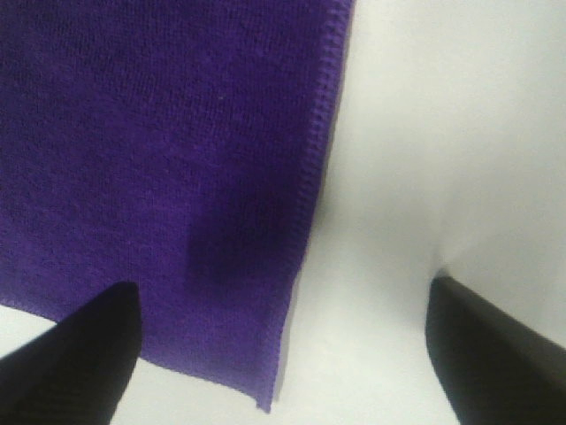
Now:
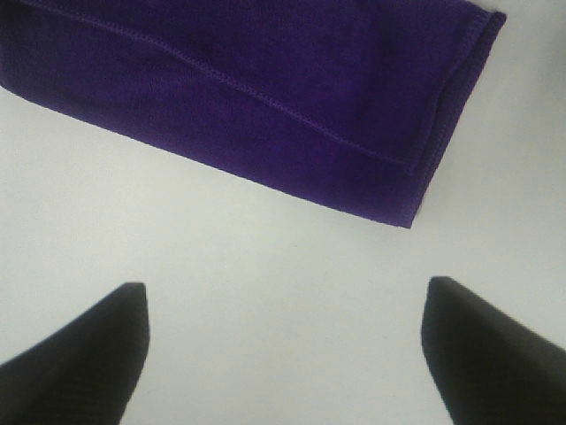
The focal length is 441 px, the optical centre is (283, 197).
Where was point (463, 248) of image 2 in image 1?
[432, 143]
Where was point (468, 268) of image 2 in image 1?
[447, 189]
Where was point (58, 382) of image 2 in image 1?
on the gripper
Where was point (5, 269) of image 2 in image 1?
out of view
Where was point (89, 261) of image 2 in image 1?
out of view
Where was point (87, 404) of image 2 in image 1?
on the gripper
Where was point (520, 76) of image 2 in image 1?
out of view
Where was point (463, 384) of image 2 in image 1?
on the gripper
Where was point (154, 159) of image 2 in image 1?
out of view
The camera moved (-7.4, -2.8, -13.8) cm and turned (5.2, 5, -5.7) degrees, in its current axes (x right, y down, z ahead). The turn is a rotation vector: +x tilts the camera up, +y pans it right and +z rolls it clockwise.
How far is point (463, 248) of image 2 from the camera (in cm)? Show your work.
Match in image 1: (432, 143)
Lens distortion: small
Without the rotation = (432, 143) rotated by (-5.2, -5, 5.7) degrees = (392, 197)
Disparity in x = 392 − 463 = -71 px
Pixels from centre = 392 − 283 = 109 px
Depth = (focal length × move right − pixels from centre × move ahead) / disparity = (441 × (-7.4) − 109 × (-13.8)) / (-71) = (-3263.4 − (-1504.2)) / (-71) = -1759.2 / (-71) = 24.8 cm
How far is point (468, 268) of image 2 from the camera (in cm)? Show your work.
Match in image 1: (447, 189)
Lens distortion: small
Without the rotation = (447, 189) rotated by (-5.2, -5, 5.7) degrees = (403, 243)
Disparity in x = 403 − 468 = -65 px
Pixels from centre = 403 − 283 = 120 px
Depth = (focal length × move right − pixels from centre × move ahead) / disparity = (441 × (-7.4) − 120 × (-13.8)) / (-65) = (-3263.4 − (-1656)) / (-65) = -1607.4 / (-65) = 24.7 cm
